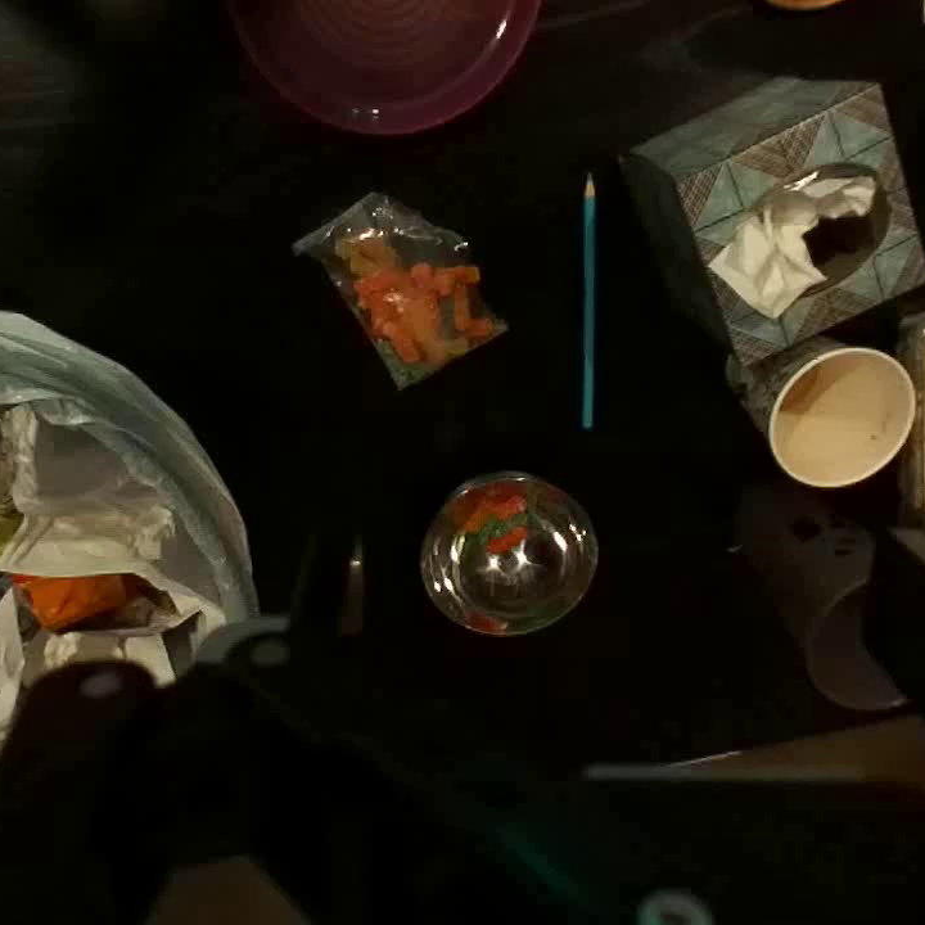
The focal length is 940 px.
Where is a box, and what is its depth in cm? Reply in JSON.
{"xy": [798, 126], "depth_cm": 47.7}
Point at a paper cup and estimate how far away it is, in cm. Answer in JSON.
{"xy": [826, 389], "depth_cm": 59.7}
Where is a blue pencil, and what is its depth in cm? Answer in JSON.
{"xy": [592, 252], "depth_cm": 62.2}
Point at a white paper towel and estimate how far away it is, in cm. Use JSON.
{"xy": [763, 261], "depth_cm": 50.2}
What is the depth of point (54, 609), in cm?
43.2
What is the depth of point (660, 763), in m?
0.797
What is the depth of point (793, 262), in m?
0.507
